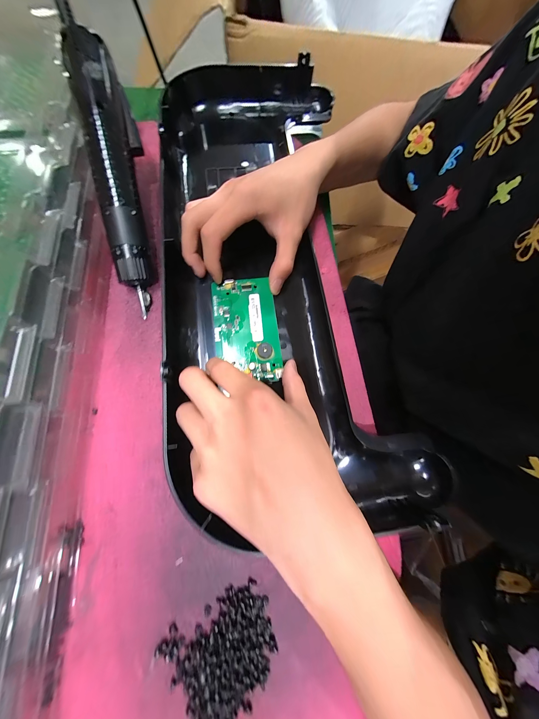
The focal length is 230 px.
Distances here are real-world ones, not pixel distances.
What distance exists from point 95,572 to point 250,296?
0.255 m

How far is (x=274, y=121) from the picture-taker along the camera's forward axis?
30.2 centimetres

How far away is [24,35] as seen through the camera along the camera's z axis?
0.266 meters

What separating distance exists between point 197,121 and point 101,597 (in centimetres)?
49.3

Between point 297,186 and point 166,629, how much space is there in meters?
0.361

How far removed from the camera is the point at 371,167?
28.6cm

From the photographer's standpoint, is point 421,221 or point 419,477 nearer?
point 419,477

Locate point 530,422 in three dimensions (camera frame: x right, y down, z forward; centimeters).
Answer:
(20.3, 4.9, 17.7)

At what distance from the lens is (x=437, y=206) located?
22.9 centimetres

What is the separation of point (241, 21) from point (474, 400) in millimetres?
550

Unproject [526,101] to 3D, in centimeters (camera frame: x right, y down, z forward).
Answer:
(18.3, -18.4, 16.2)

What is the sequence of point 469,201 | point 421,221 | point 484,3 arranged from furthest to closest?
point 484,3 → point 421,221 → point 469,201

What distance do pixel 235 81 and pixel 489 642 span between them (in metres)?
0.597

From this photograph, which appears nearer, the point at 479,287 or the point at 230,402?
the point at 230,402

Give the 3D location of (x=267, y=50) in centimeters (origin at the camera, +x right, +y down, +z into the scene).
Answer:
(-0.2, -43.7, 32.2)

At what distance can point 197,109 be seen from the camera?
279 millimetres

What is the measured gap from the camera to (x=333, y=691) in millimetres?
156

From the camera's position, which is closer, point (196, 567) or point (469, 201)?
point (196, 567)

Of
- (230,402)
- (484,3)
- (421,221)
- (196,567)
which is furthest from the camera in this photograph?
(484,3)

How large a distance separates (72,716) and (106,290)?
0.316 meters

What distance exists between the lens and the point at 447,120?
221mm

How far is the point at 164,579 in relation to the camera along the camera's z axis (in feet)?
0.557

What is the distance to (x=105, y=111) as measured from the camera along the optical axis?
18.8cm
